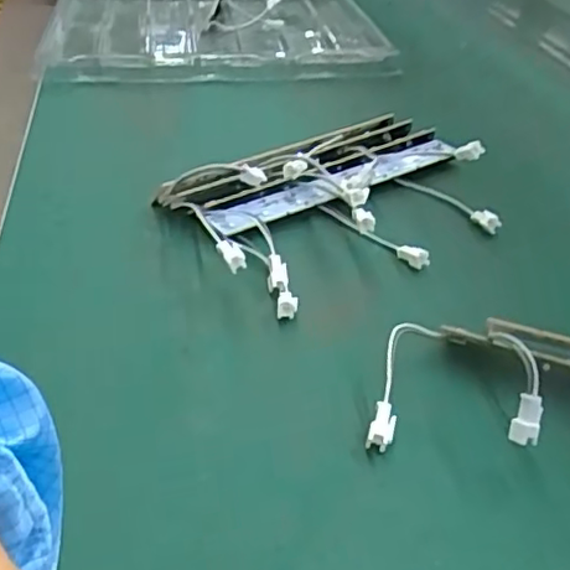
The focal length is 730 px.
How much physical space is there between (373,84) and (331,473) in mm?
449

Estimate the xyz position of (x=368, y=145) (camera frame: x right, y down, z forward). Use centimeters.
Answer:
(5.7, -9.5, 49.3)

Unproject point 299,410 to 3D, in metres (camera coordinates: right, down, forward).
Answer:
(0.006, 0.053, 0.308)

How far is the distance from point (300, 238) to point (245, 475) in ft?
0.575

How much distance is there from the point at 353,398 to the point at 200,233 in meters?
0.151

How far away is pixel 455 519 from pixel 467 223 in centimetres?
22.1

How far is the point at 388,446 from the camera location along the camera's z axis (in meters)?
0.294

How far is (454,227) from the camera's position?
441 mm

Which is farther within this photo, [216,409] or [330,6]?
[330,6]

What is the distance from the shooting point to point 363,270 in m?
0.404

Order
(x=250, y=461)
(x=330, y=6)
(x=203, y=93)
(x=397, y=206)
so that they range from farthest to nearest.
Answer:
(x=330, y=6)
(x=203, y=93)
(x=397, y=206)
(x=250, y=461)

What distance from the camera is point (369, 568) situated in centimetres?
25.2

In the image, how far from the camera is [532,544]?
26.0cm

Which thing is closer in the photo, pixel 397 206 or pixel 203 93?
pixel 397 206

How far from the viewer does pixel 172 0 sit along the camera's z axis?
0.821 m

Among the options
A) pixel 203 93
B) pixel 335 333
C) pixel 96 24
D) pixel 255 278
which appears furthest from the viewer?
pixel 96 24

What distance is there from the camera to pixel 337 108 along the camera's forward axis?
2.138 ft

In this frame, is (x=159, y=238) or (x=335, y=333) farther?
(x=159, y=238)

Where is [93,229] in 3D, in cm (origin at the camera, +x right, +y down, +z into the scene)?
(-11.3, -3.3, 42.7)

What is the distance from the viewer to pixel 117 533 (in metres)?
0.265

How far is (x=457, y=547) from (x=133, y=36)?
608 millimetres

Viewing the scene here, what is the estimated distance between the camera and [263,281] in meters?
0.386

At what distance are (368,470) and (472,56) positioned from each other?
573 mm
